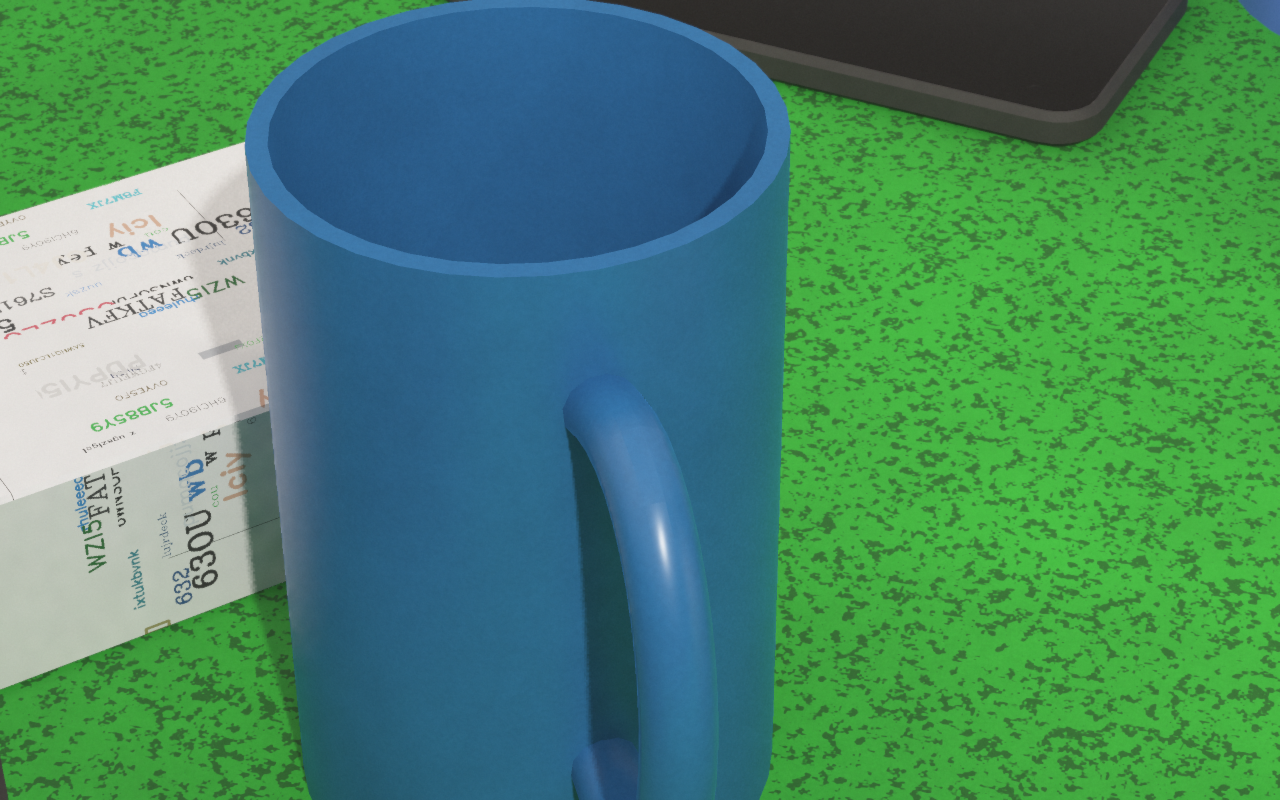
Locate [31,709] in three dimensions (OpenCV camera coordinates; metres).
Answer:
(-0.095, 0.049, 0.466)

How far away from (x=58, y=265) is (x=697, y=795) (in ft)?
0.598

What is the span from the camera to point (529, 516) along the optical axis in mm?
387

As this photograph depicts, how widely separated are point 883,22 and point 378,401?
27.2 centimetres

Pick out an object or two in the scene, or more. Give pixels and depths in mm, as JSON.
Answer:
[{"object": "mug", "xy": [523, 399], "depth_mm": 376}]

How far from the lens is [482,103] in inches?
16.90

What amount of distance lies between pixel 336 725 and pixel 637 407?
3.37 inches

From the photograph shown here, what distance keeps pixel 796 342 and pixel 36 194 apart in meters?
0.157

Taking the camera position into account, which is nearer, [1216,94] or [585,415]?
[585,415]

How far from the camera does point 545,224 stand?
17.41 inches

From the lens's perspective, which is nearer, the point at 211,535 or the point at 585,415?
the point at 585,415

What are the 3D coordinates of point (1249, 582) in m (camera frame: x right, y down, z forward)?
(0.100, 0.030, 0.490)

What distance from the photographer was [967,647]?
1.564 ft

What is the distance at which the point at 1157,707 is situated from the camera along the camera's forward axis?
0.465 m

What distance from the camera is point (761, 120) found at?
0.400 metres

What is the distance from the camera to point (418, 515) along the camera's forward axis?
1.279 feet

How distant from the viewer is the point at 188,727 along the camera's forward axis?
0.462 metres

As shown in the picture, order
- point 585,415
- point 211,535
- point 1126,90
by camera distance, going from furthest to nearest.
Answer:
point 1126,90 > point 211,535 > point 585,415
